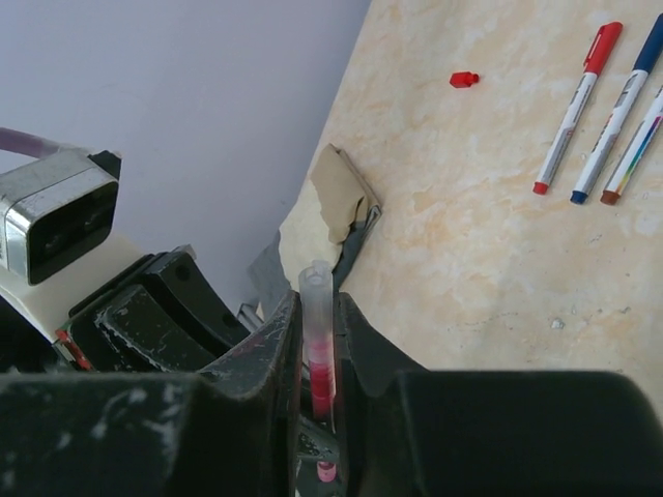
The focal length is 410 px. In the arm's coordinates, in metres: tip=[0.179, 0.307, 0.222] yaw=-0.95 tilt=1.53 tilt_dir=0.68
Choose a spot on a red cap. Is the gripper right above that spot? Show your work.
Red cap: pixel (608, 33)
Spot straight below the gripper: (600, 400)
Error right in the image ≈ 0.113 m
Error up in the image ≈ 0.245 m
Image right, in the arm's axes = (cos(yaw), sin(yaw)) = (cos(-0.95), sin(-0.95)) = (0.582, -0.813)
Image up, in the arm's axes = (-sin(yaw), cos(yaw)) = (0.813, 0.582)
Move = error right · image right + error up · image up = 0.113 · (0.582, -0.813) + 0.245 · (0.813, 0.582) = (0.265, 0.051) m
Target = tip + move = (0.179, 0.307) + (0.265, 0.051) = (0.444, 0.358) m
Distance to move = √(0.265² + 0.051²) = 0.270 m
Lined up (within 0.02 m)? 0.270 ≥ 0.02, so no
